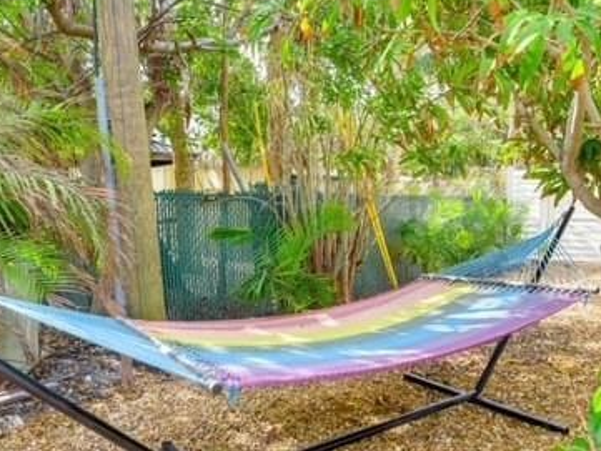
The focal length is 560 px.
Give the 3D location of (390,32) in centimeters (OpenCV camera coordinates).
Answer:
(37, -79, 227)

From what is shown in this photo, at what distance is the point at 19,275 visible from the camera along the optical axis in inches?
96.6

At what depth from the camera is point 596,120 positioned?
6.97ft

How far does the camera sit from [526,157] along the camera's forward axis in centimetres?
331

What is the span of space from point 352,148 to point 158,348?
256 cm

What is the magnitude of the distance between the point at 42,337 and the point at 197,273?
1185 millimetres

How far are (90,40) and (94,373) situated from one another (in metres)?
2.49

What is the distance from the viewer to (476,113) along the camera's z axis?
2.97m

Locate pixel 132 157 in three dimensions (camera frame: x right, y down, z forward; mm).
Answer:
(-807, -329, 2765)

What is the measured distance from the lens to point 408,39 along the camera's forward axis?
2.19 meters

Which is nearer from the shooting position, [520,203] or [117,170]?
[117,170]

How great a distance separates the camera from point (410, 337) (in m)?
2.05

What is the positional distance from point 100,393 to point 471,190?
13.0 ft

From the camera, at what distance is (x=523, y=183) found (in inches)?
306

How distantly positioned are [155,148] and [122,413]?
352cm

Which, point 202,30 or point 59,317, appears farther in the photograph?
point 202,30

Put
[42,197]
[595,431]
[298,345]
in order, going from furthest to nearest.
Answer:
[42,197]
[298,345]
[595,431]

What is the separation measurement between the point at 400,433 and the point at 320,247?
79.3 inches

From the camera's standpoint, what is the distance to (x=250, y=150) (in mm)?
5220

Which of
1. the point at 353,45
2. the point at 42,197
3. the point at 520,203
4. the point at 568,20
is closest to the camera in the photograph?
the point at 568,20

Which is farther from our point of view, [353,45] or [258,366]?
[353,45]

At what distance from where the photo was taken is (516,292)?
96.7 inches

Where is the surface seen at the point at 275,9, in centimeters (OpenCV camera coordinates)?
(-10, -92, 241)
